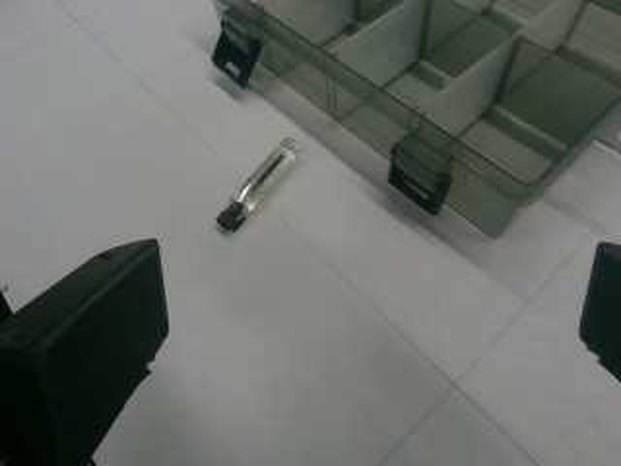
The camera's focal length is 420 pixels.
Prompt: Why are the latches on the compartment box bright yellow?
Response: The latches on the box are black, not bright yellow.

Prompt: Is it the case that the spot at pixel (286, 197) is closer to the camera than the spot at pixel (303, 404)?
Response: No.

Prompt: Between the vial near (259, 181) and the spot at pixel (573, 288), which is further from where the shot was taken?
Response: The more distant is the vial near (259, 181).

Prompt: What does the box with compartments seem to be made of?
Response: Tinted, see-through plastic

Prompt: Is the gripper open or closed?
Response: The gripper is open, with its two jaws wide apart.

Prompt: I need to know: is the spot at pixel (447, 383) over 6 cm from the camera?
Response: Yes.

